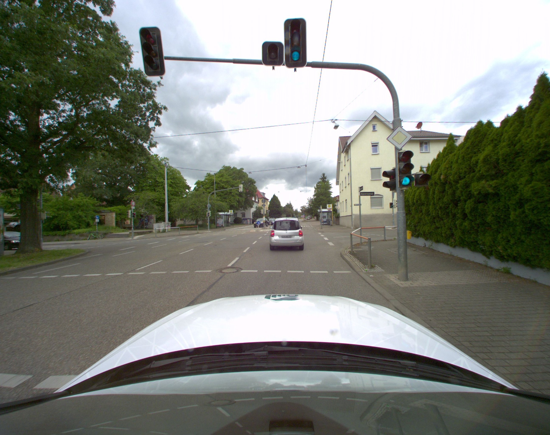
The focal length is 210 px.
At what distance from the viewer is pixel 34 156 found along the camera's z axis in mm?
9613

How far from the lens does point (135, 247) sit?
45.8ft

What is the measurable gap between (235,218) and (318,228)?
37619mm

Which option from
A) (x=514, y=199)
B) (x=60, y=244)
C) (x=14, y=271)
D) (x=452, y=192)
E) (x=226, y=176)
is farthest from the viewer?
(x=226, y=176)

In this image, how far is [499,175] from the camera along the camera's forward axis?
4.47 metres

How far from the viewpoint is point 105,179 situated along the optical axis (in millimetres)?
34790

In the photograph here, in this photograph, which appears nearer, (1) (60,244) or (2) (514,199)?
(2) (514,199)

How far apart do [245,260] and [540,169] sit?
7408 millimetres

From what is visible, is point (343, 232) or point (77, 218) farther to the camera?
point (77, 218)

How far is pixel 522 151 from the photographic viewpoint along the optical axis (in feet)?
12.5

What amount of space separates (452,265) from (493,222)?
5.33 ft

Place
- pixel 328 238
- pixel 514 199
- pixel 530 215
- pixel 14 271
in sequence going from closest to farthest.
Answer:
pixel 530 215, pixel 514 199, pixel 14 271, pixel 328 238

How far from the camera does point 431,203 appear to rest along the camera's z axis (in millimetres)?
7368

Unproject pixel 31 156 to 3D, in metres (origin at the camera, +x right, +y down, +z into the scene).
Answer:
(-11.71, -2.82, 9.76)

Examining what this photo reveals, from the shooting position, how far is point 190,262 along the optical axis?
7.66m

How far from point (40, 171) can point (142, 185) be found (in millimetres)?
33300

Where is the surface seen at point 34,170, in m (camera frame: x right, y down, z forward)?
(-11.38, -2.11, 9.58)

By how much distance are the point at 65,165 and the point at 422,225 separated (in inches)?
747

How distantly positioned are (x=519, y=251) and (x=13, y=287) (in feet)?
38.9

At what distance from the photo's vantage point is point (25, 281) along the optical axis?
5.89 meters

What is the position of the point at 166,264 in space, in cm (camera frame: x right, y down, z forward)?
(-409, 173, 748)

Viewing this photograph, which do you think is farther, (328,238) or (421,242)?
(328,238)

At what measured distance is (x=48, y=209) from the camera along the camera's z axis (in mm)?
10878
